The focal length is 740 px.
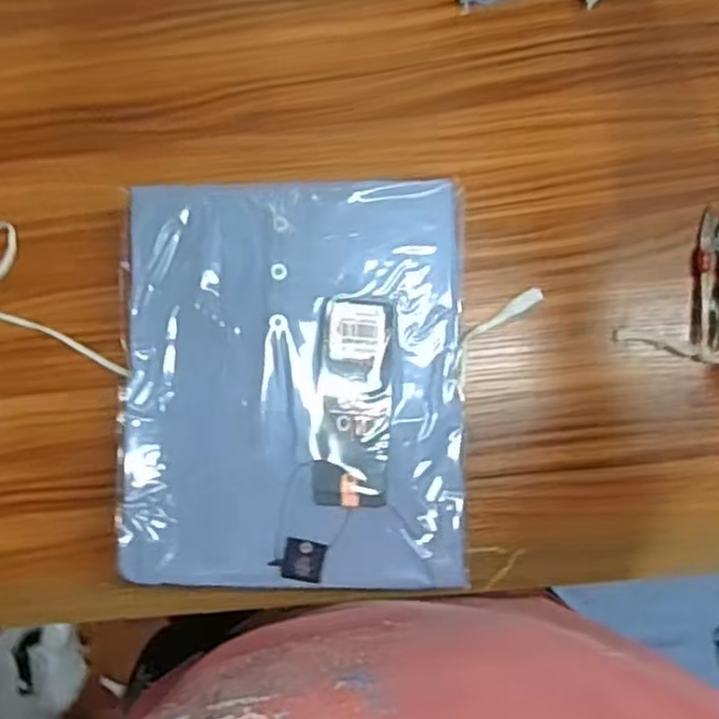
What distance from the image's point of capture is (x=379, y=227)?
0.481 m

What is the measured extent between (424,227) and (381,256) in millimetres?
34

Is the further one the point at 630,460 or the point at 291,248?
the point at 630,460

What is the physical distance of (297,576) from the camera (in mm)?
457

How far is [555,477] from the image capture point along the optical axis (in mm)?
558

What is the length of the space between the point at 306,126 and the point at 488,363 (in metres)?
0.231

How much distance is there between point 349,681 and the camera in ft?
0.948

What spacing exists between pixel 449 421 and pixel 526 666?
220 mm

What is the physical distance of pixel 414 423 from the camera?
47.6cm

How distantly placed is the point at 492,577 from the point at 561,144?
319mm

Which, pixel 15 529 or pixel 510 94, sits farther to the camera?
pixel 510 94

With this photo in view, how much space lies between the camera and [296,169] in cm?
57.5

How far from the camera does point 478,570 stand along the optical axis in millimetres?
544

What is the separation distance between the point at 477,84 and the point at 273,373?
0.284 m

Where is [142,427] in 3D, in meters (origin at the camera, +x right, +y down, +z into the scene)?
(-0.142, 0.043, 0.462)

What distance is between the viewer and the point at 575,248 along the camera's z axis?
0.572 m

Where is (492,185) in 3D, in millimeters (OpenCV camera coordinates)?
(92, -131, 571)

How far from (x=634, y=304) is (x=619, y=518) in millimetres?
152

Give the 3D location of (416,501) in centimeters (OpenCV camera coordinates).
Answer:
(3.0, 8.6, 47.0)

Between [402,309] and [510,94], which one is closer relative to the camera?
[402,309]

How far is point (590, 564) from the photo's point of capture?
0.559 meters
